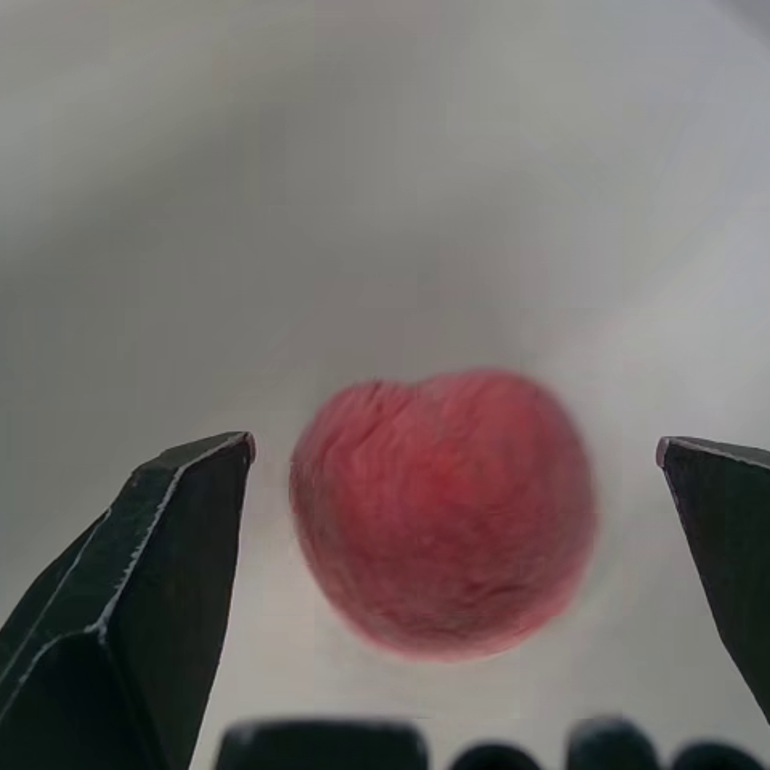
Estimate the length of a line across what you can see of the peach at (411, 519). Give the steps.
Physical size ≈ 5.4 cm
Opposite edges: (297, 532), (595, 500)
Size in the image = sqrt((595 - 297)^2 + (532 - 500)^2) = 300 px
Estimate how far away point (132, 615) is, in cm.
6.1
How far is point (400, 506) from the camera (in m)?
0.10
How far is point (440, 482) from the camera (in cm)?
10.2
